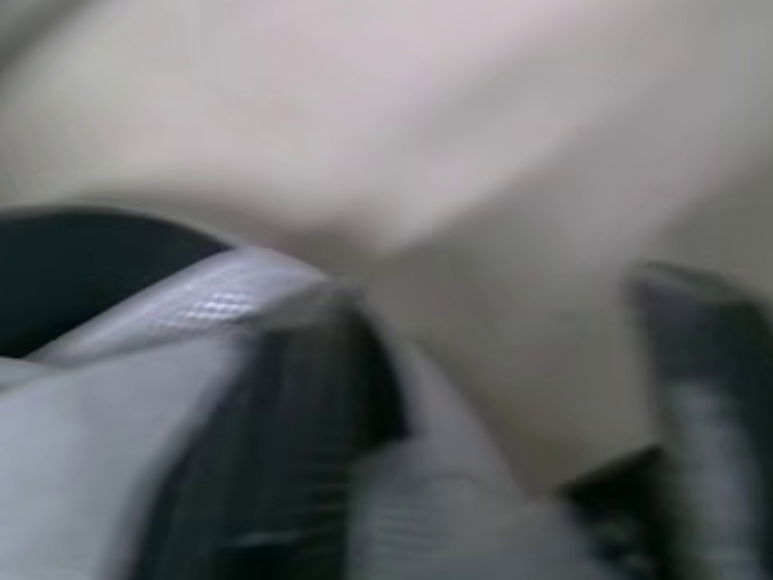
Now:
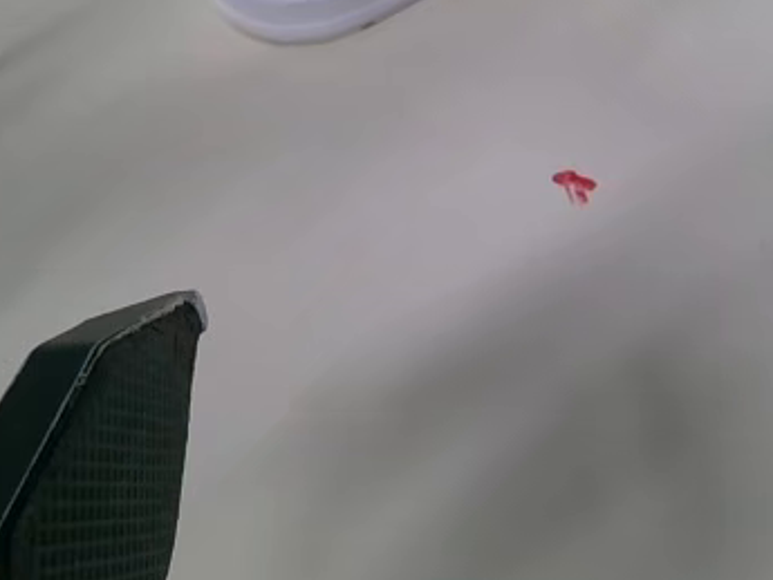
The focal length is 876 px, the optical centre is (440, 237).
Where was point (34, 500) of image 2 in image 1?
on the gripper
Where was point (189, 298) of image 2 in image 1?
on the gripper
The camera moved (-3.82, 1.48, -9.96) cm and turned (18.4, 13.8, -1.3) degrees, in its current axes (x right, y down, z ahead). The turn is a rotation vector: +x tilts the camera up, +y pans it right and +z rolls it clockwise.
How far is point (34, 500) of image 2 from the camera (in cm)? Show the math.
In image 1: it moves with the camera, so can't triangulate
Estimated depth ≈ 6.2 cm
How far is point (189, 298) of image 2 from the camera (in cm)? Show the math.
In image 1: it moves with the camera, so can't triangulate
Estimated depth ≈ 10.0 cm
